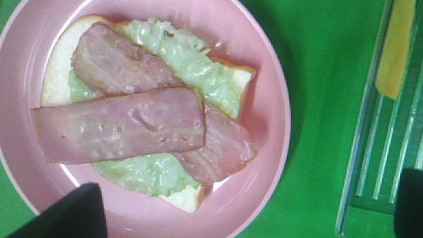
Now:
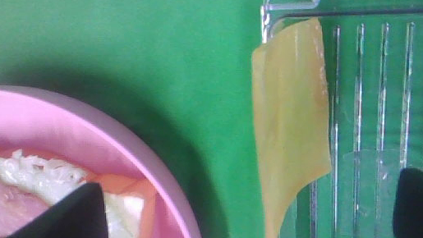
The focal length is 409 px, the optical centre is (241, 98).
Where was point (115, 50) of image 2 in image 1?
out of view
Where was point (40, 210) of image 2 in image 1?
[161, 70]
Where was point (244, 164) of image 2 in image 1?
[329, 68]
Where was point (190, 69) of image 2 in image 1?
out of view
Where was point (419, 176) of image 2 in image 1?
on the gripper
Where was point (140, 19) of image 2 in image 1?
out of view
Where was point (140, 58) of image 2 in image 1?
out of view
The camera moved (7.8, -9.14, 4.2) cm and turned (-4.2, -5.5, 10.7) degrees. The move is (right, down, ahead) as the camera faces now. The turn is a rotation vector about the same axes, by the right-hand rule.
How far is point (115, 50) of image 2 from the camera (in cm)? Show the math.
In image 1: out of view, so can't triangulate
Depth ~ 23.2 cm
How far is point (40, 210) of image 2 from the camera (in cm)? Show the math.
In image 1: (161, 70)
Lens distortion: small
Without the rotation = (161, 70) rotated by (4.2, 5.5, -10.7) degrees = (194, 52)
Shift in y = 52 - 210 = -158 px
Pixels from centre = 52 - 98 = -46 px
Depth = (focal length * move down - pixels from centre * move ahead) / shift = (409 * (-9.14) - (-46) * 4.2) / (-158) = (-3738.26 - (-193.2)) / (-158) = -3545.06 / (-158) = 22.4 cm
